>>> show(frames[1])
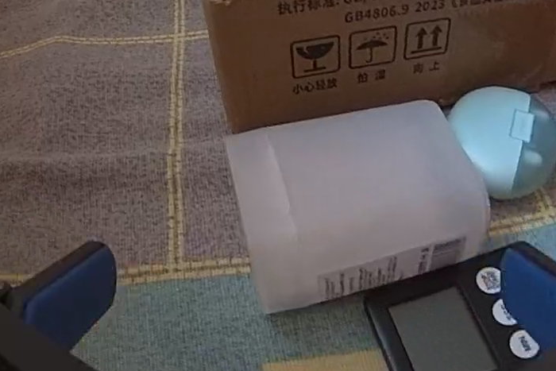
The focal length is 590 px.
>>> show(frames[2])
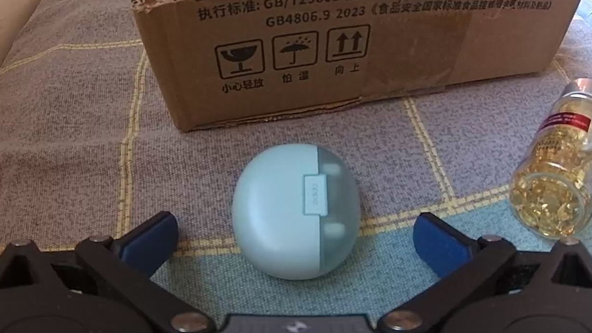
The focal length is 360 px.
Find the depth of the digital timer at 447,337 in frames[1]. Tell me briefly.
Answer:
The range from the camera to the digital timer at 447,337 in frames[1] is 18.7 cm.
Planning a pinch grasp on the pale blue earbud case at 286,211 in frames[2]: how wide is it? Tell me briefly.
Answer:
The pale blue earbud case at 286,211 in frames[2] is roughly 5.1 cm across.
